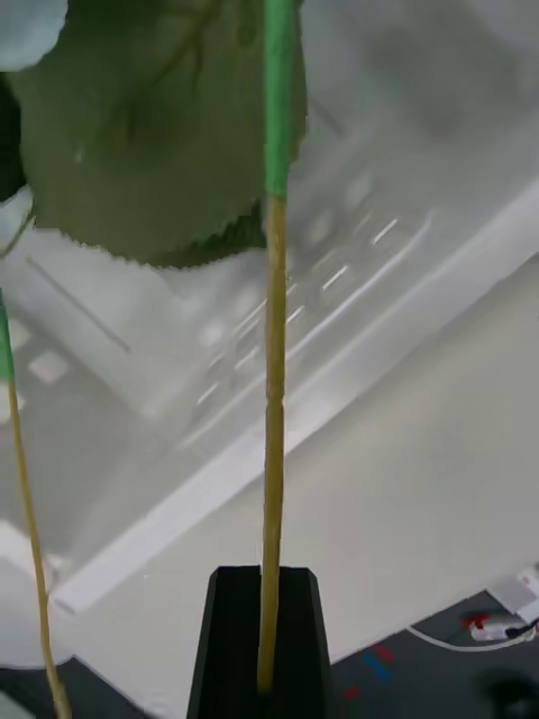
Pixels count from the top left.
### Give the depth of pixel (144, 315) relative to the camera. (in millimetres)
243 mm

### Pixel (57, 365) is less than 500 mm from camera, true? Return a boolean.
true

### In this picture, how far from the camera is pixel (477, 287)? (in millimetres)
237 mm

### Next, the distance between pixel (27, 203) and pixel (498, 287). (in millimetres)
252 mm

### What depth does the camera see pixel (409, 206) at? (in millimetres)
225 mm

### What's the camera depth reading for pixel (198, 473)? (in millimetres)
270 mm

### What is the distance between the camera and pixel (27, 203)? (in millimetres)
226 mm

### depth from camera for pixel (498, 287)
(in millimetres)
236 mm

